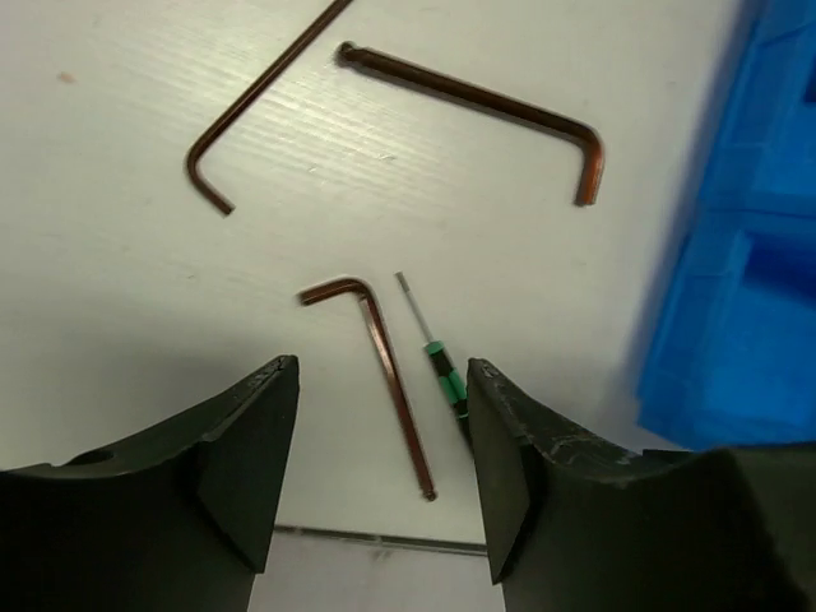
TCP advance needed to reach the dark green-marked screwdriver: 8 centimeters
distance from fingertips to the brown hex key seen at (278,66): 18 centimeters
sideways offset of the dark green-marked screwdriver from fingertips: 4 centimeters to the right
